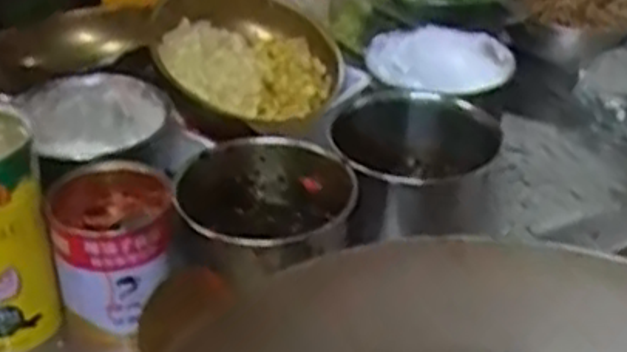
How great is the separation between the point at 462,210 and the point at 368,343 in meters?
0.217

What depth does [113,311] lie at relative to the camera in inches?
29.03

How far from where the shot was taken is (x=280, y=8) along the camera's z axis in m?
0.974

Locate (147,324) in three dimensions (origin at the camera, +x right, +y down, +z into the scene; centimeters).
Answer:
(-12.8, 11.5, 71.4)

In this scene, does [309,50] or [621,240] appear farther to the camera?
[309,50]

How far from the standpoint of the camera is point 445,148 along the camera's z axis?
0.866 m

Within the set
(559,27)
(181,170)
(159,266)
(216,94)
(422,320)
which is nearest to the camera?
(422,320)

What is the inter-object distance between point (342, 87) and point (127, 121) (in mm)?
217

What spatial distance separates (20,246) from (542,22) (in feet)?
2.022

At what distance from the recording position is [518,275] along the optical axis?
0.643m

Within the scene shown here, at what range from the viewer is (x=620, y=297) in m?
0.629

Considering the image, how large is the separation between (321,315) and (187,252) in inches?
6.41

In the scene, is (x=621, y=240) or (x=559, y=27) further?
(x=559, y=27)

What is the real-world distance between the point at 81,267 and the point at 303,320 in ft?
0.680

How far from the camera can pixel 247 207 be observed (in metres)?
0.795

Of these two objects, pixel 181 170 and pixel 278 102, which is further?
pixel 278 102

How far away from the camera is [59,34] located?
0.965 m

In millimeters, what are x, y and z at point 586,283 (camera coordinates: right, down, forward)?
(184, 73, 634)

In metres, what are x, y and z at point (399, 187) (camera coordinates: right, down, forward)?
(0.074, 0.010, 0.801)

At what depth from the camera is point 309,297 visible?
0.599 meters

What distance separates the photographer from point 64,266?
0.715 meters

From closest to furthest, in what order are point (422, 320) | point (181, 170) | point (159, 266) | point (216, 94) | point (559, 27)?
point (422, 320), point (159, 266), point (181, 170), point (216, 94), point (559, 27)

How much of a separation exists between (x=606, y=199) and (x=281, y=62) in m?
0.351
